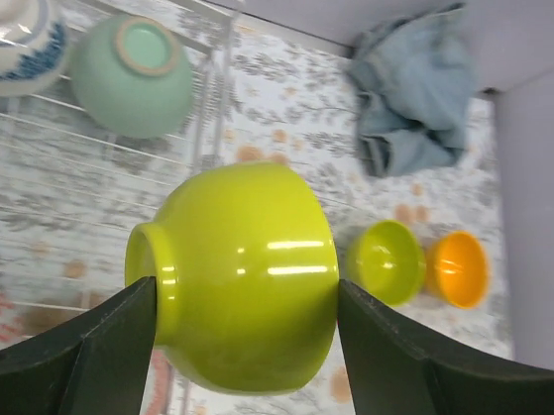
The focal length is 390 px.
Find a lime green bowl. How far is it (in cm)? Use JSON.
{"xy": [387, 257], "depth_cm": 53.7}
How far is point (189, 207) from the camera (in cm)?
15.0
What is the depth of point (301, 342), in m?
0.14
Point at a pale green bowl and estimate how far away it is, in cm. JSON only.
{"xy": [131, 71], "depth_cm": 33.2}
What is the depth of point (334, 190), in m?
0.54
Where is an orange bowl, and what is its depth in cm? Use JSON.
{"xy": [457, 277], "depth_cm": 58.2}
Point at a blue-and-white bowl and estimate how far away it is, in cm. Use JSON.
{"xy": [3, 47], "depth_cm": 30.1}
